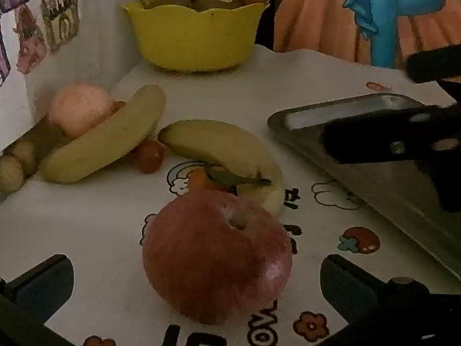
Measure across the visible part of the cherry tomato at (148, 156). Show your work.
Actual span ≈ 2.7 cm
Edge pixels: (137, 168), (161, 144)
Span in the image = √((161 − 137)² + (168 − 144)²) = 34 px
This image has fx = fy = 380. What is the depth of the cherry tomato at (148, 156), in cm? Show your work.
Depth = focal length × actual span ÷ span in the image = 380 × 2.7 ÷ 34 = 30.2 cm
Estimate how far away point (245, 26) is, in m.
0.48
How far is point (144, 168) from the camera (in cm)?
30.9
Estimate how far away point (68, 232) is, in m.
0.25
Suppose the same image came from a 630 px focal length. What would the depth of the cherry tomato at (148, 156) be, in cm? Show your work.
Depth = focal length × actual span ÷ span in the image = 630 × 2.7 ÷ 34 = 50.0 cm
